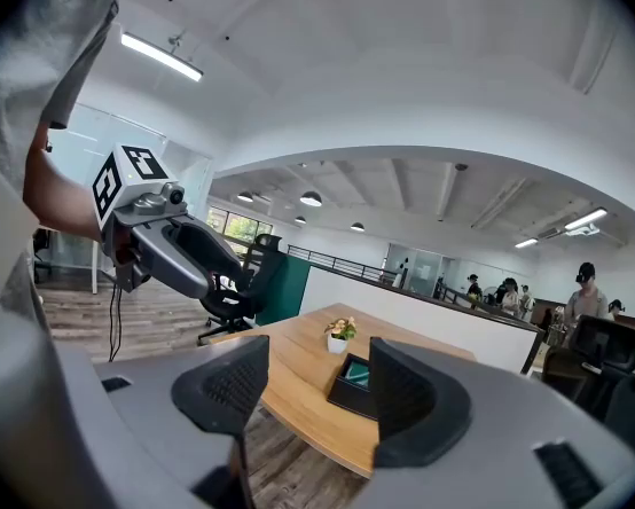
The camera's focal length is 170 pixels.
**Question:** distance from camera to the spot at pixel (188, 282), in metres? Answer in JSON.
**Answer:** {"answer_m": 0.135}

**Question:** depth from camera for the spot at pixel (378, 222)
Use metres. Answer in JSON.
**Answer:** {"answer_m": 5.917}

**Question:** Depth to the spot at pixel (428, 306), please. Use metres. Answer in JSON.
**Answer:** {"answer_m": 1.032}

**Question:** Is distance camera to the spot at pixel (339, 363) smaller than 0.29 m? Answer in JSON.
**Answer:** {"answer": false}

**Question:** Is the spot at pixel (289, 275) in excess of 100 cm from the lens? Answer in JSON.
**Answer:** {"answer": true}

